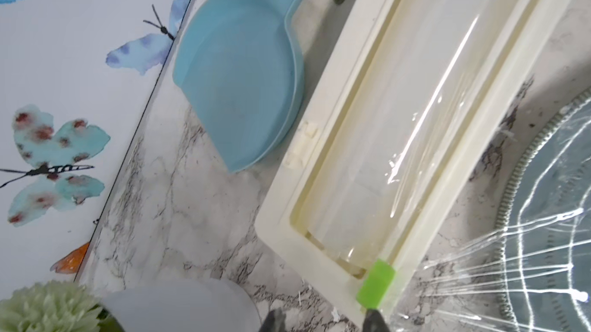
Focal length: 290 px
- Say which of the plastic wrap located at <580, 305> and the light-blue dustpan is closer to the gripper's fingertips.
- The plastic wrap.
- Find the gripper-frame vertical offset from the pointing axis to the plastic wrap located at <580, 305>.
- Down by 6.1 cm.
